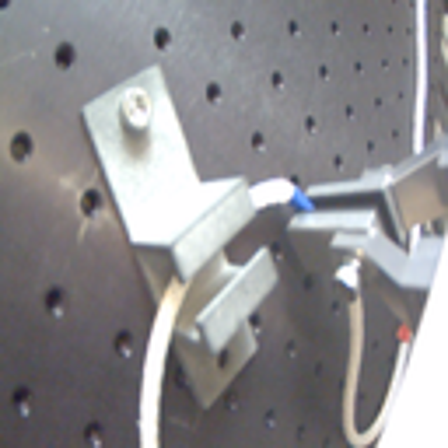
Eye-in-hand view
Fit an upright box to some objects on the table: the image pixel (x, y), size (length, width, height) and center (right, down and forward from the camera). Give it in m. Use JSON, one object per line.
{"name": "silver metal bracket", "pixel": [176, 222], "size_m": [0.086, 0.029, 0.028], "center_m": [-0.008, 0.005, 0.111]}

